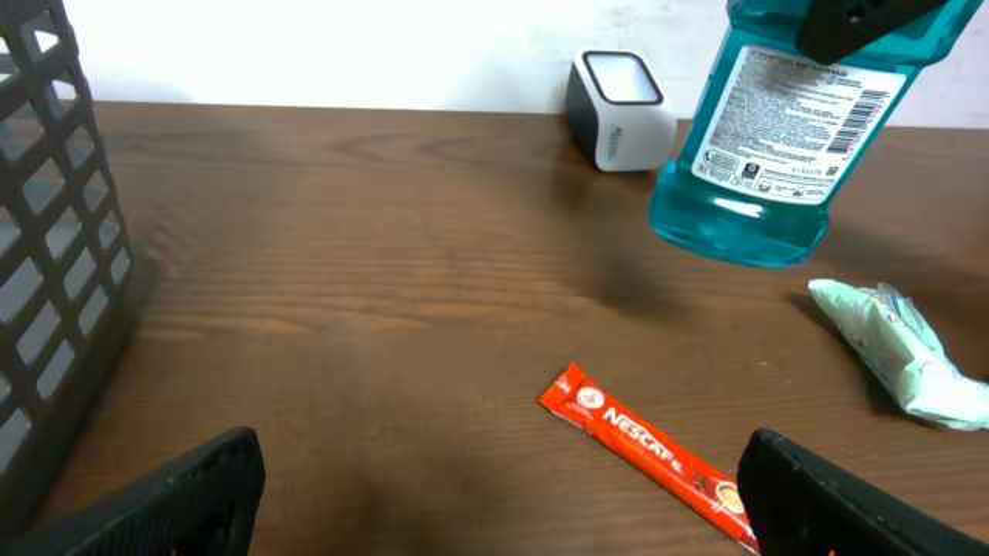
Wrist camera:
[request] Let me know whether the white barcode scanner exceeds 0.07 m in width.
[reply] Yes
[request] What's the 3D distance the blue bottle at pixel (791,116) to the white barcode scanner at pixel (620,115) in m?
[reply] Measured point to point, the blue bottle at pixel (791,116) and the white barcode scanner at pixel (620,115) are 0.307 m apart.
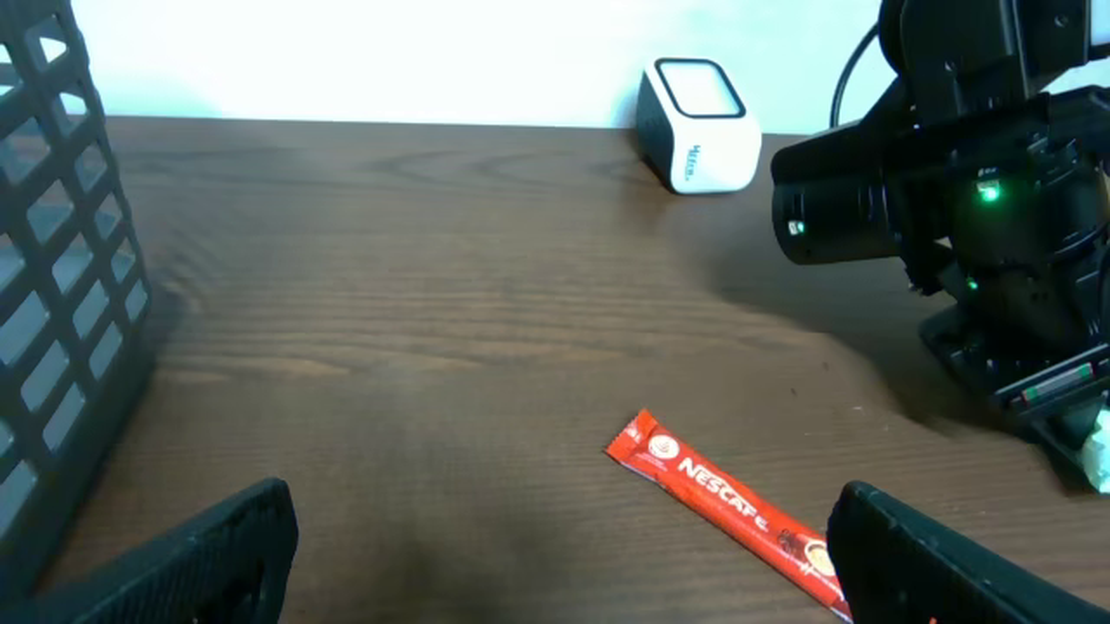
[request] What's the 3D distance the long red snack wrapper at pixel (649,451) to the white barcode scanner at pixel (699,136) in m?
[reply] Measured point to point, the long red snack wrapper at pixel (649,451) and the white barcode scanner at pixel (699,136) are 0.307 m apart.
